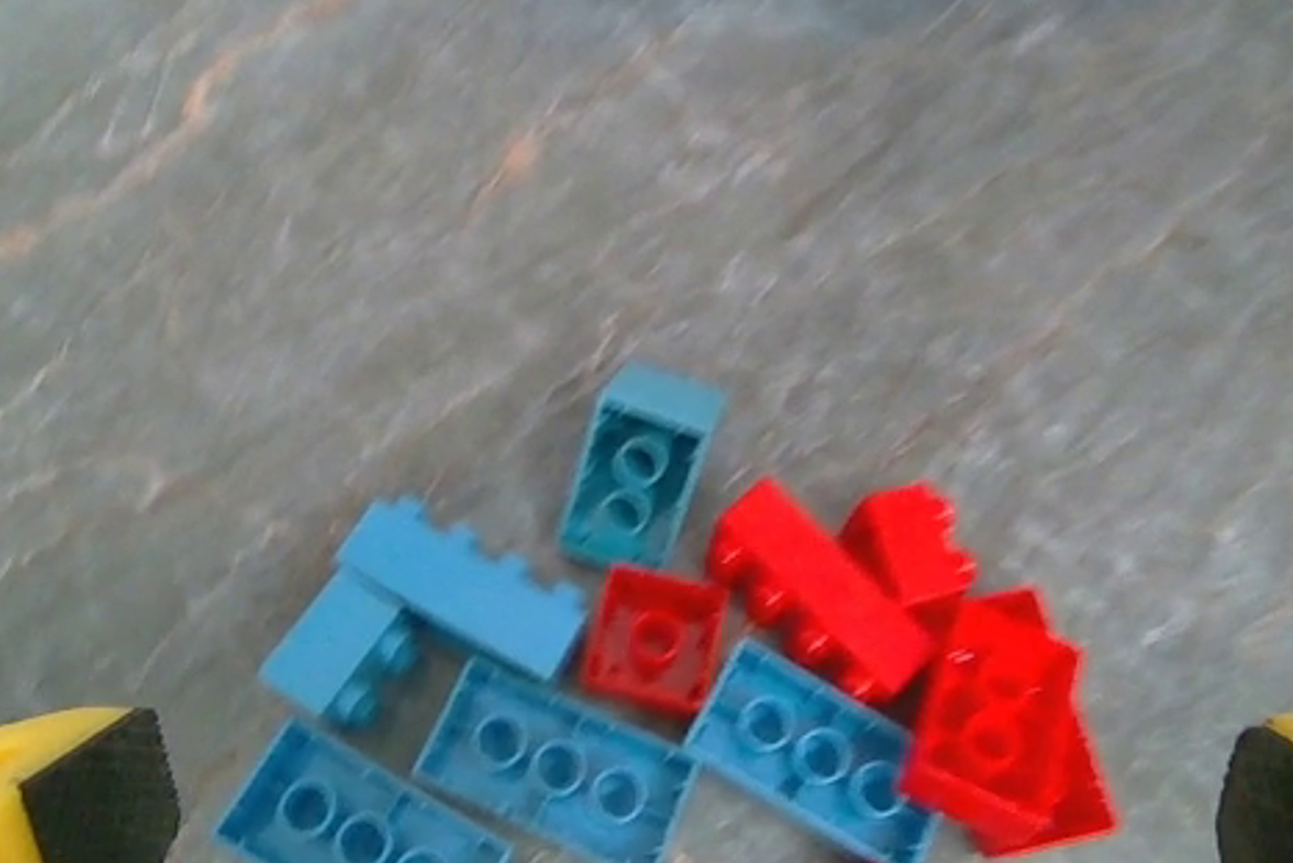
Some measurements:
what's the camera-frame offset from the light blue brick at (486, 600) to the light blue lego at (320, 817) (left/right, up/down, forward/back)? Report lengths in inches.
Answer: left 1.5, then down 2.0, then back 0.5
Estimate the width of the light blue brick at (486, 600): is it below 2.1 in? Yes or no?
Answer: yes
